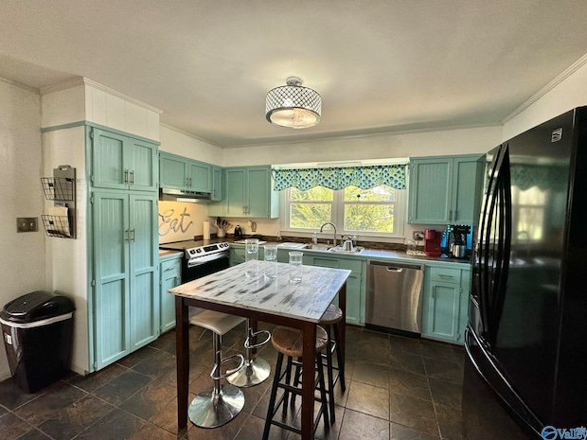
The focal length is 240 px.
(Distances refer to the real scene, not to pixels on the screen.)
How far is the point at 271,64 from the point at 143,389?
264cm

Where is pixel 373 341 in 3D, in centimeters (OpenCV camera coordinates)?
(90, 135, 270)

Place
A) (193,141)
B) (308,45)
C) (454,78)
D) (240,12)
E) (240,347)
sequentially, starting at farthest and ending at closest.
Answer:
1. (193,141)
2. (240,347)
3. (454,78)
4. (308,45)
5. (240,12)

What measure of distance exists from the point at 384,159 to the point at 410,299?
5.89 feet

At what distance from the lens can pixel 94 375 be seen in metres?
2.09

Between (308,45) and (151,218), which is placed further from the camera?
(151,218)

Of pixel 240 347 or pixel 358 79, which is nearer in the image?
pixel 358 79

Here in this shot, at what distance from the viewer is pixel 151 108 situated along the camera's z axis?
8.23ft

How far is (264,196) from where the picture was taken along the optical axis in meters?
3.79

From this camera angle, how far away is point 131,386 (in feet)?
6.44

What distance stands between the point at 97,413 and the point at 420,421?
223 centimetres

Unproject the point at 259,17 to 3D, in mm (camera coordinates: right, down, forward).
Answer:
(-172, -1054, 1260)

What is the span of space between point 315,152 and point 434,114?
1.56m

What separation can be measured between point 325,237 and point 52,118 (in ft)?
10.8

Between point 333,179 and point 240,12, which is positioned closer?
point 240,12

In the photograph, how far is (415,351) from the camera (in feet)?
8.24

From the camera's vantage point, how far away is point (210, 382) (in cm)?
201

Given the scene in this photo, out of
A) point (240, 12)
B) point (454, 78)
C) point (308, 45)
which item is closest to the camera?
point (240, 12)

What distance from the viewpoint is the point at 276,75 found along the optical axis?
181cm

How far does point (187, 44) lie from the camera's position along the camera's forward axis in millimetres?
1491

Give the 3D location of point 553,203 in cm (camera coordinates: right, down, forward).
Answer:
(88, -5, 80)

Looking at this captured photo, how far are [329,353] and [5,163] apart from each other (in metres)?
2.91

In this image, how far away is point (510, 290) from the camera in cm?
100
